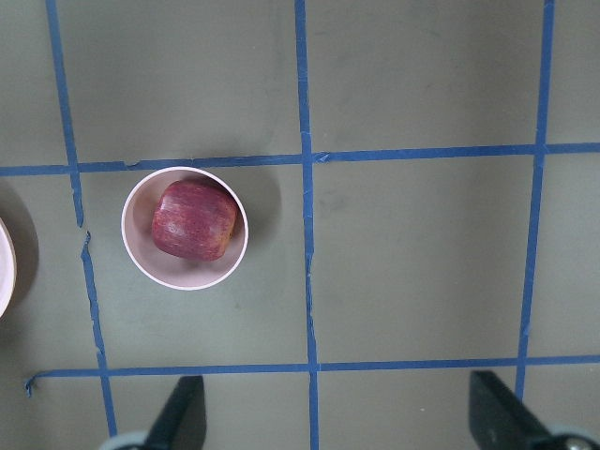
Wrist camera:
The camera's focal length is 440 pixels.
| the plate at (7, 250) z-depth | 45 centimeters |
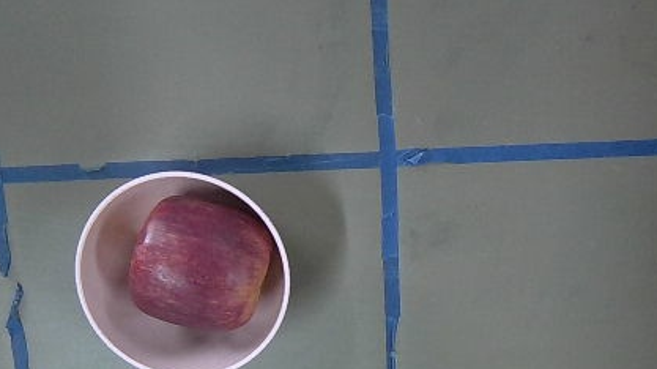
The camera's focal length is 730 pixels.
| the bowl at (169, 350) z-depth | 43 centimeters |
